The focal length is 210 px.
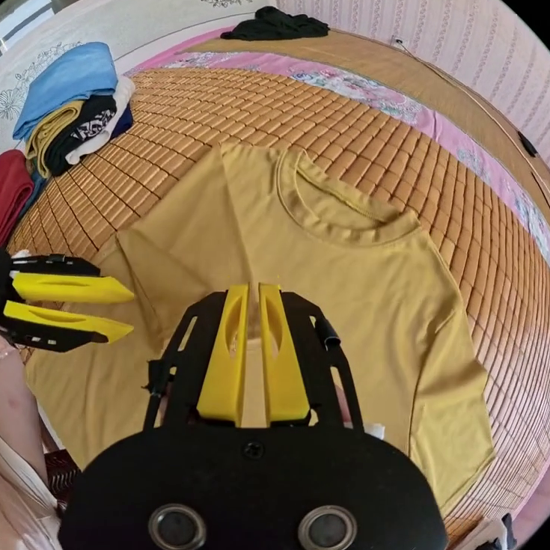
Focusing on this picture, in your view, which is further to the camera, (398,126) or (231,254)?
(398,126)

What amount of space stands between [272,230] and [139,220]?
0.19 metres

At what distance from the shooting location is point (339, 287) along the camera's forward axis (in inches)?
9.06

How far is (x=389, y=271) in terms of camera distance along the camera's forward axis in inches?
9.27

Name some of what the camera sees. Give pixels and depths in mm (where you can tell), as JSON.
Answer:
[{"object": "white headboard", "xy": [142, 15]}, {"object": "bamboo mat", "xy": [343, 120], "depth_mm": 335}, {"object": "black garment", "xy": [276, 23]}, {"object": "red cloth", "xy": [2, 191]}, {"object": "yellow short-sleeve shirt", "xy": [351, 270], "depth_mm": 236}]

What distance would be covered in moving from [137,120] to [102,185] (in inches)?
8.68

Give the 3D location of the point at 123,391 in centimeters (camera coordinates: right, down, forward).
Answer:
(-17.5, 13.6, 18.2)

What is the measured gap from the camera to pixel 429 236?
242 mm

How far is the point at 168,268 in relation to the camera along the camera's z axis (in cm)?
23.7

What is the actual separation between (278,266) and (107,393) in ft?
0.86

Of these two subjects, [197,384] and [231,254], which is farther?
[231,254]

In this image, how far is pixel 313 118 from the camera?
334mm

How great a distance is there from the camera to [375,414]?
0.603ft

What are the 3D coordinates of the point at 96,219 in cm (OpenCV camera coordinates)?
(-29.3, -9.7, 26.6)

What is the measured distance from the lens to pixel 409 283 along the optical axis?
230mm

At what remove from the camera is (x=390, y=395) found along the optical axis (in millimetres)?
190

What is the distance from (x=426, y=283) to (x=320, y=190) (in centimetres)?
18.2

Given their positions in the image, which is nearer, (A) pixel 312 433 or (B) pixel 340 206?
(A) pixel 312 433
